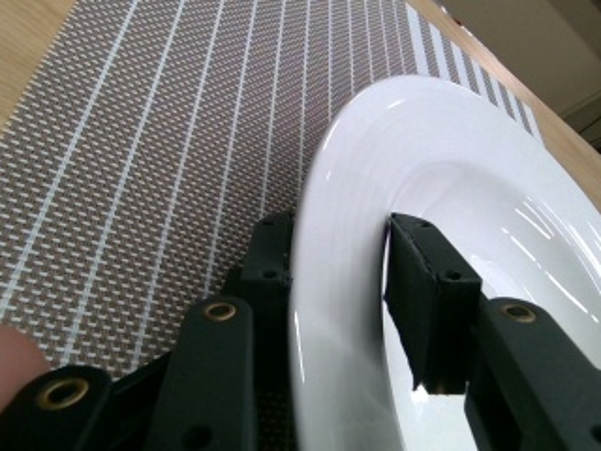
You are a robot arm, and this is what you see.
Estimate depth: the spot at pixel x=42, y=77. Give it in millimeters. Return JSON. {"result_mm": 99}
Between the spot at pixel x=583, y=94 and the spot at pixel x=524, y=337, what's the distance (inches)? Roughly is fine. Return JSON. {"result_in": 82}
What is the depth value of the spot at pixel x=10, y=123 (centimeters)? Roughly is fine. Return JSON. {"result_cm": 9}
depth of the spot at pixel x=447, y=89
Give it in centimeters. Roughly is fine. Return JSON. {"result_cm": 15}
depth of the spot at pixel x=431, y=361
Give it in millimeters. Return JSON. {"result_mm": 74}
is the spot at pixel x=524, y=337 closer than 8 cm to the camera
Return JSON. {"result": true}
